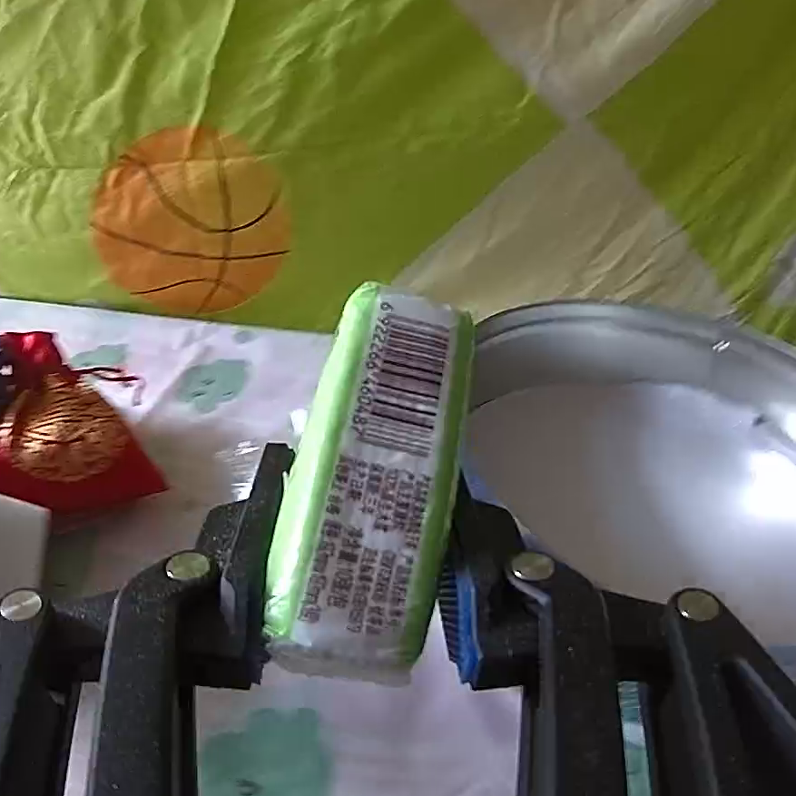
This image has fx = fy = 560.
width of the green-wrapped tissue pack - 1 in
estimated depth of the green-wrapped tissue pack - 3 in
